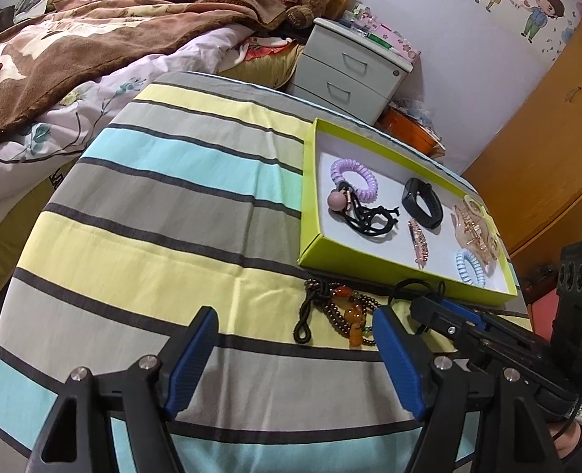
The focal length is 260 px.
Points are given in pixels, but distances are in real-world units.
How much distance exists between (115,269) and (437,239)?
0.965 ft

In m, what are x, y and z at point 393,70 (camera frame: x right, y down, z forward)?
(0.368, -0.602, 0.751)

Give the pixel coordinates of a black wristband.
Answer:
[423, 203]

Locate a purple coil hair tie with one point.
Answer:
[355,178]

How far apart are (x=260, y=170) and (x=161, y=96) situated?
0.503ft

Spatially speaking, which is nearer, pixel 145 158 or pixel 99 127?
pixel 145 158

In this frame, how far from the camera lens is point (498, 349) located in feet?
0.34

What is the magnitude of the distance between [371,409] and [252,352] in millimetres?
85

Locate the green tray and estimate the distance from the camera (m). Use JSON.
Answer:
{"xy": [310, 242], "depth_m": 0.160}

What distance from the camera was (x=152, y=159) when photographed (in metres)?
0.18

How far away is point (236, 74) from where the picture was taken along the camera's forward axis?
65.6 centimetres

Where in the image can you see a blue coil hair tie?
[471, 267]

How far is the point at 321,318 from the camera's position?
0.16 metres

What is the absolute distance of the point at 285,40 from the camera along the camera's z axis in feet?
2.73

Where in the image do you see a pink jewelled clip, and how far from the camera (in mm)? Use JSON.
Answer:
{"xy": [418, 242], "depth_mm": 229}

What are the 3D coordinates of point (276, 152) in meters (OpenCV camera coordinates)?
(-0.014, -0.079, 0.234)

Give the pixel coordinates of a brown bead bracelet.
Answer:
[340, 313]

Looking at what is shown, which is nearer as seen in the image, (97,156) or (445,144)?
(97,156)

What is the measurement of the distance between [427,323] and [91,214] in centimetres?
24.5

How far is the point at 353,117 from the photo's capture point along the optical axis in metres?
0.94

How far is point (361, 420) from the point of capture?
12.5cm

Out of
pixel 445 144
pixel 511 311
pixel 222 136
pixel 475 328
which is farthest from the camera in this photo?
pixel 445 144

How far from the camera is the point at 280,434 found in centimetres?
10.8
